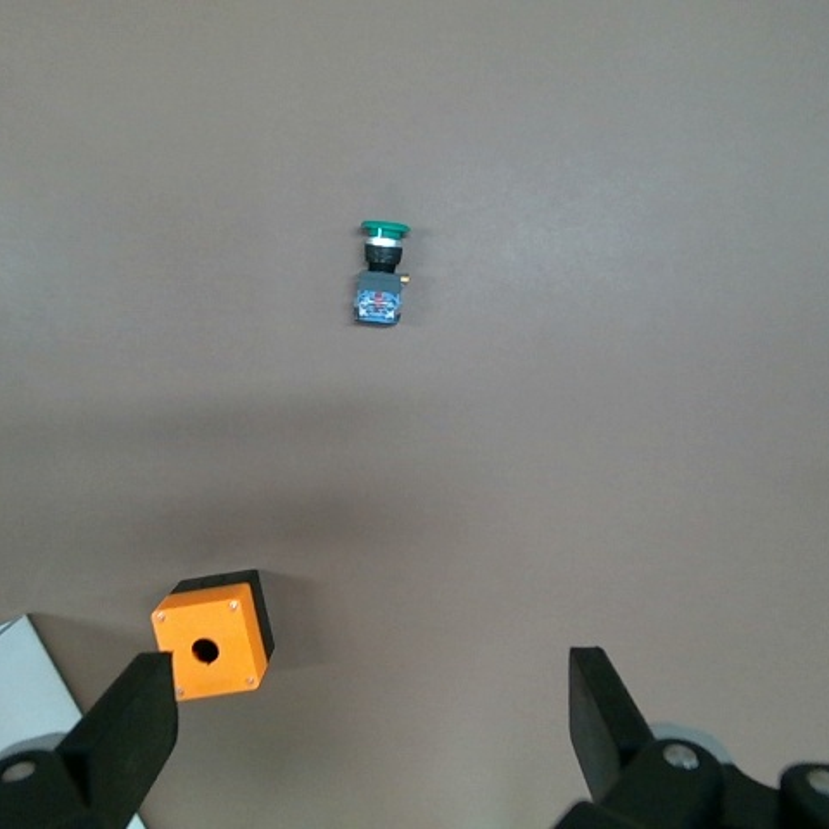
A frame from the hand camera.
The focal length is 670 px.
Tell me the along-axis distance from the gripper's tips to the button at <379, 273>. Answer in inches. Number only. -> 15.0
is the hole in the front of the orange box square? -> No, it's round.
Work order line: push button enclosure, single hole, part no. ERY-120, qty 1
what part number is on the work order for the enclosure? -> The part number is ERY-120.
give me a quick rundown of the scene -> A plain grey-beige surface with a green-capped push button lying on its side and an orange and black box with a hole in its face. Part of a white object shows at the lower left, and two black gripper fingers reach in from the bottom corners.
Estimate the distance between the fingertips and the orange box at <213, 632>. Answer in inches. Number only. -> 16.0
wrist camera vertical offset from the gripper axis to the button at <379, 273>
Answer in inches. Number only. Positive means up. -> 5.1
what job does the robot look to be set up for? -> It looks like a pick or assembly job with a push button and its enclosure, though nothing is gripped yet.
